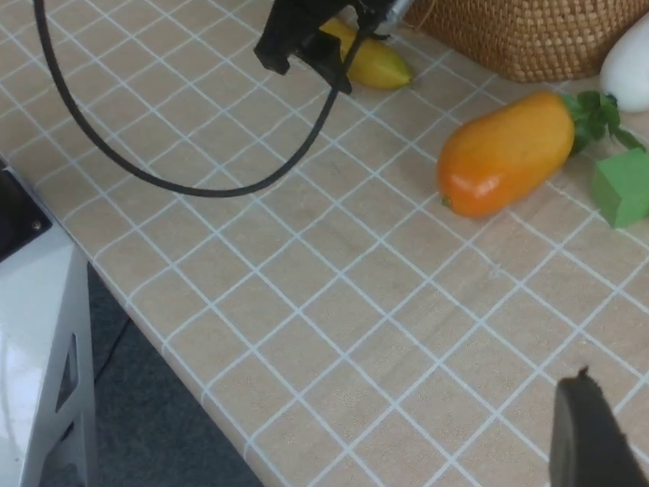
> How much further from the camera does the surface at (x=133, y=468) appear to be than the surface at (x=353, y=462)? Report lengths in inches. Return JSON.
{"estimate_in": 34.4}
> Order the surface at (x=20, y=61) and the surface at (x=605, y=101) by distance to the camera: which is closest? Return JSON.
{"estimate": "surface at (x=605, y=101)"}
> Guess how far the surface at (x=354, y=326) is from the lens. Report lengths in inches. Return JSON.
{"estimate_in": 18.4}
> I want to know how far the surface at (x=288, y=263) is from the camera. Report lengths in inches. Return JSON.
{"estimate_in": 19.9}
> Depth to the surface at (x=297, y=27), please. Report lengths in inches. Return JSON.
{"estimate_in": 19.6}
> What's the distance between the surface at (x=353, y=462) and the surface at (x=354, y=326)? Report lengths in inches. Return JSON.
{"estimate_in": 3.6}
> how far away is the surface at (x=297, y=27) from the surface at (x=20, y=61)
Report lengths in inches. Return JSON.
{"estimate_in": 12.9}
